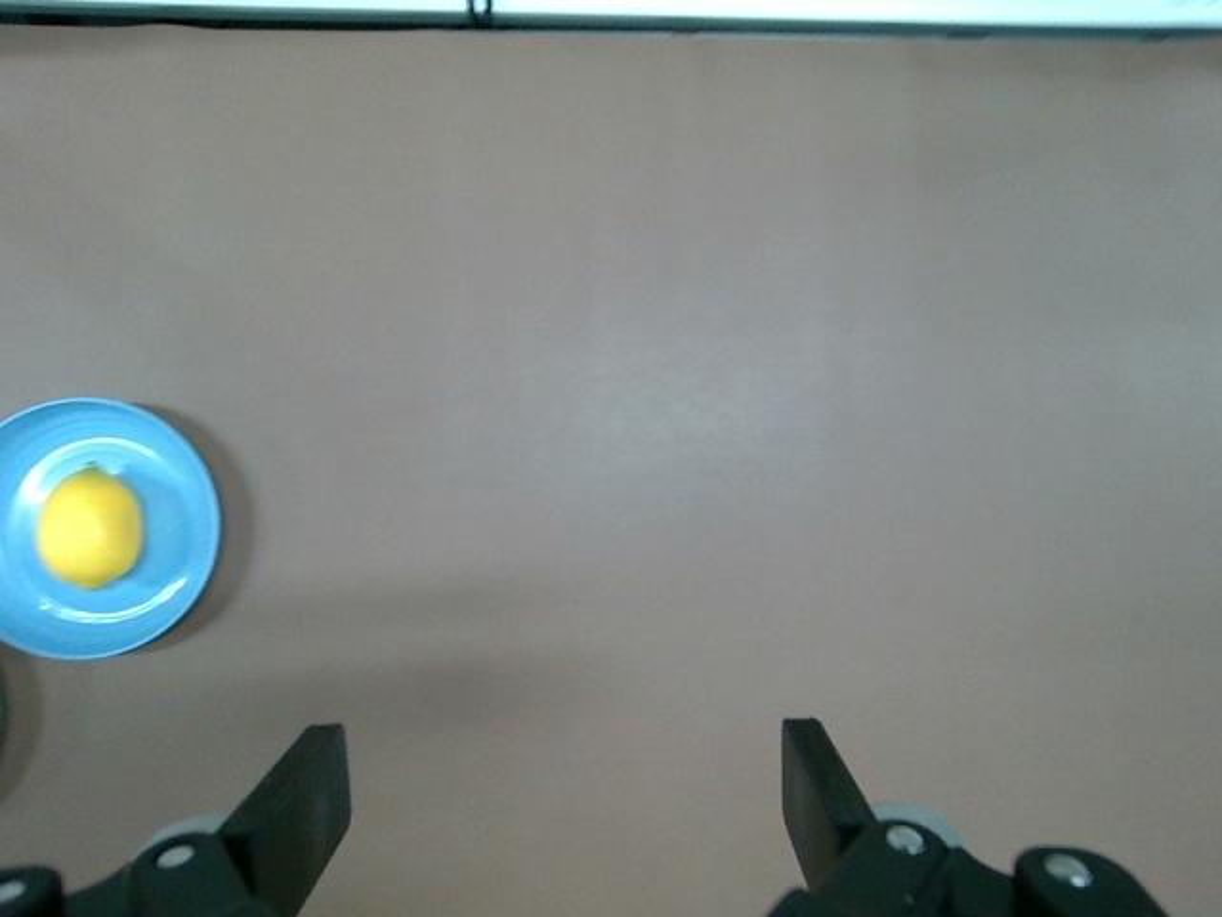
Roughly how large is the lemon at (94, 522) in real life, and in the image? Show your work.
Real size: about 7.9 cm
Edge pixels: (65, 581), (117, 479)
Size in the image = sqrt((117 - 65)^2 + (581 - 479)^2) = 114 px
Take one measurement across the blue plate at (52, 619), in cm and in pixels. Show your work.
Real size: about 19.3 cm
Edge pixels: (110, 402), (110, 654)
Size in the image = 654 - 402 = 252 px
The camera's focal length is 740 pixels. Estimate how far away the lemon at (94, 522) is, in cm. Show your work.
Depth = focal length * real size / size in the image = 740 * 7.9 / 114 = 51.3 cm
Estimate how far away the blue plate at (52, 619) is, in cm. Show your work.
Depth = focal length * real size / size in the image = 740 * 19.3 / 252 = 56.7 cm
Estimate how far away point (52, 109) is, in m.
0.584
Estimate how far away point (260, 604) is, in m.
0.587
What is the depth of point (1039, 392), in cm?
63.6
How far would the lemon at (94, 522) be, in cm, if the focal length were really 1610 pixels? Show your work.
Depth = focal length * real size / size in the image = 1610 * 7.9 / 114 = 111.6 cm
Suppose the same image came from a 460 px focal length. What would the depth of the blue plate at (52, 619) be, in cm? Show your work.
Depth = focal length * real size / size in the image = 460 * 19.3 / 252 = 35.2 cm
